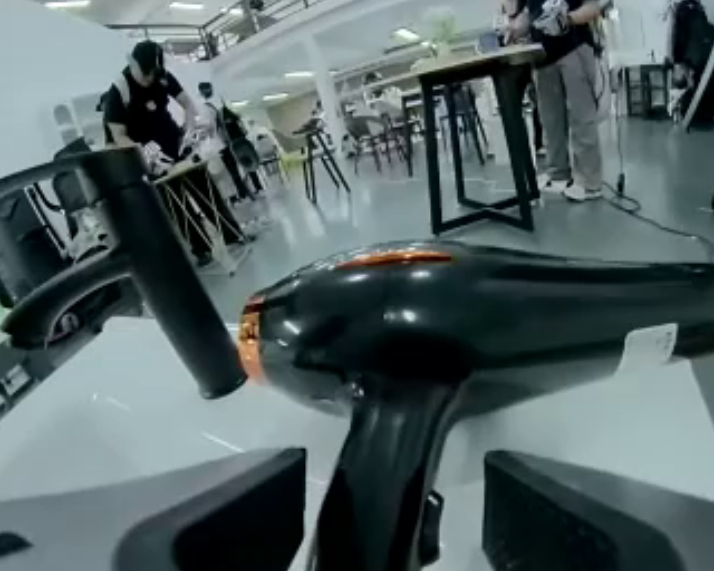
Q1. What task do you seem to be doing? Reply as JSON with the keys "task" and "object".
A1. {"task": "grasping by the handle", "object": "hair dryer"}

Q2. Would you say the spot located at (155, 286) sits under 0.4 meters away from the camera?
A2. yes

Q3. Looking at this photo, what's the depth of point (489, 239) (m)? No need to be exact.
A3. 1.4 meters

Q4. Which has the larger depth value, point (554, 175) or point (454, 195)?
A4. point (454, 195)

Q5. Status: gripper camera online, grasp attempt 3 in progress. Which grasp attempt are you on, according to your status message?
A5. Attempt 3

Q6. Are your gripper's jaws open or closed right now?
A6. They are open, with a gap between them.

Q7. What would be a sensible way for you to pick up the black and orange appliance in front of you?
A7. Close your jaws firmly but gently around its handle, keeping it steady as you lift because the body on top may make it tip.

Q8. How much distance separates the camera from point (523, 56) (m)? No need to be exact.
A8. 1.0 meters

